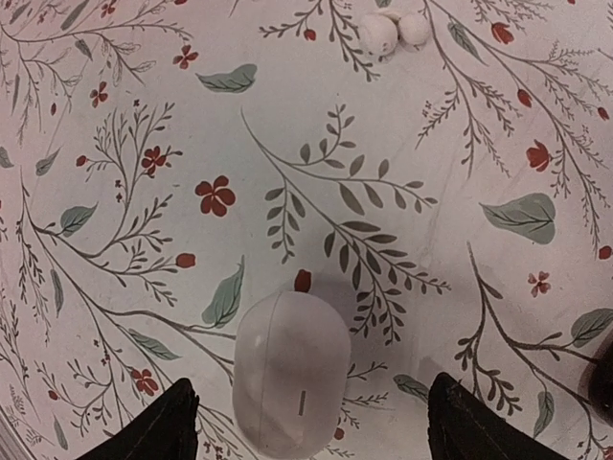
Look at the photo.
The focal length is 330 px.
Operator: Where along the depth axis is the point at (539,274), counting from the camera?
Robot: 10.4 cm
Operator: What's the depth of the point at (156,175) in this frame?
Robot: 13.0 cm
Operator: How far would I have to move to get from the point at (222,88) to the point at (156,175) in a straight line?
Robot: 4.7 cm
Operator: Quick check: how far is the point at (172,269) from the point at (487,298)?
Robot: 12.5 cm
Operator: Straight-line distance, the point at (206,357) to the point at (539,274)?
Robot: 13.9 cm
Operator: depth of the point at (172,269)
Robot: 12.8 cm
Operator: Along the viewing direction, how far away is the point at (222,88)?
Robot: 12.5 cm
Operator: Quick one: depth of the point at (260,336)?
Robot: 9.9 cm
